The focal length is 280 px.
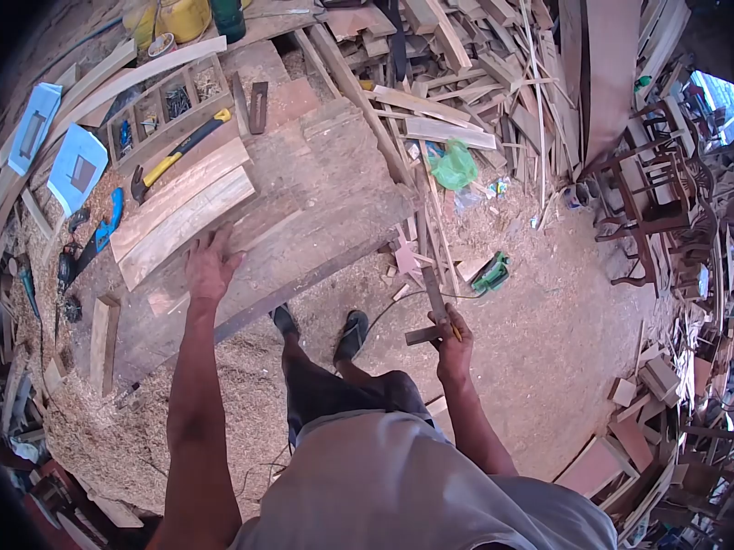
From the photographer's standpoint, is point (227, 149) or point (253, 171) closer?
point (227, 149)

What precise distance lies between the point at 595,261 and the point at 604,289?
0.822 feet

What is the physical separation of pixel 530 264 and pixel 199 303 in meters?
1.748

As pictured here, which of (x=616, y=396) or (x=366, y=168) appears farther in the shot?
(x=616, y=396)

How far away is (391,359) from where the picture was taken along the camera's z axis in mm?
1437

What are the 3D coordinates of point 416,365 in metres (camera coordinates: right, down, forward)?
(0.263, 0.491, 1.457)

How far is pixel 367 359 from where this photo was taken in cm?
141.8

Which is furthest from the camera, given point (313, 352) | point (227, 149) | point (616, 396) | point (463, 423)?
point (616, 396)

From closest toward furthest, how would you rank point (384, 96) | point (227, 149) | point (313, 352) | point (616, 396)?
point (227, 149) < point (384, 96) < point (313, 352) < point (616, 396)

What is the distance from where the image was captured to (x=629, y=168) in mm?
1189

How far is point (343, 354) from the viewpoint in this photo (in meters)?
1.318

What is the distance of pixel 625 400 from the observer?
58.18 inches

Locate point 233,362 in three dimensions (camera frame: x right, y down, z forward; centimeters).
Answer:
(-67.9, 43.5, 125.8)

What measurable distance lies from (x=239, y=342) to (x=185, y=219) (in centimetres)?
90.1

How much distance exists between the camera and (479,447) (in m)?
0.381

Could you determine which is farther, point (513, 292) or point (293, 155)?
point (513, 292)

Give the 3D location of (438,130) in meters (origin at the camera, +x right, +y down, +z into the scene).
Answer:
(0.298, -0.626, 1.073)

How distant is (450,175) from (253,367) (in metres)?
1.343

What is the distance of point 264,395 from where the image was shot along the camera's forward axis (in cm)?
129.1

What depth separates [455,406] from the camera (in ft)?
1.510

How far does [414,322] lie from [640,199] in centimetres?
179.0

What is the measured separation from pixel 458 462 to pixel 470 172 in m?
1.255

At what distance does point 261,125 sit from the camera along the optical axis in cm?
60.7
